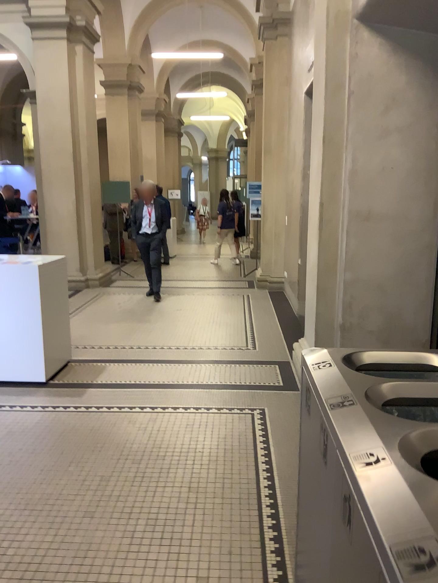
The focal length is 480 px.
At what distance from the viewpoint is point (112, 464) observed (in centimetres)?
276

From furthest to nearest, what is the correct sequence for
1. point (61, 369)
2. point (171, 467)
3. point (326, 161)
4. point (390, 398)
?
point (61, 369)
point (326, 161)
point (171, 467)
point (390, 398)

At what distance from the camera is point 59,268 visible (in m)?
4.20

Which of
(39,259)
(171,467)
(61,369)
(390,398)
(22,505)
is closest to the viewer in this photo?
(390,398)

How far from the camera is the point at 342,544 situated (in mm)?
1009

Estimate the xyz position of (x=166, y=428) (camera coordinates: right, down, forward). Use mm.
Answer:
(-340, 945, 3197)

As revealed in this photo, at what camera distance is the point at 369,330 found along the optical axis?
145 inches

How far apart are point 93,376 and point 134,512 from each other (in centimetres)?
198

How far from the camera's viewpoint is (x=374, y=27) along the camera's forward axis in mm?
3242

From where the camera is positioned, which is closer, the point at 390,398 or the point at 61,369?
the point at 390,398

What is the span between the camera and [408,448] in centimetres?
97

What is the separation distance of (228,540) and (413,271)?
229cm

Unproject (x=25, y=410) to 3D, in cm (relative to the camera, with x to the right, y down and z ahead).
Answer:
(-140, 91, 351)

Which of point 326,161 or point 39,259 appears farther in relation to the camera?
point 39,259

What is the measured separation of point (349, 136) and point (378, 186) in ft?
1.40

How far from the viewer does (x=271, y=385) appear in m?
3.99

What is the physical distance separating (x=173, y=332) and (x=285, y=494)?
9.24 ft

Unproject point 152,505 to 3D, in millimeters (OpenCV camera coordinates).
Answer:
(-324, 1097, 2408)

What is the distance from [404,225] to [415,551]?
3065 millimetres

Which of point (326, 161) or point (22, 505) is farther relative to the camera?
point (326, 161)

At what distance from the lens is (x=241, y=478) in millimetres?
2656

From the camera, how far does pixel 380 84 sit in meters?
3.37

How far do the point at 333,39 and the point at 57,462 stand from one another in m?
3.39
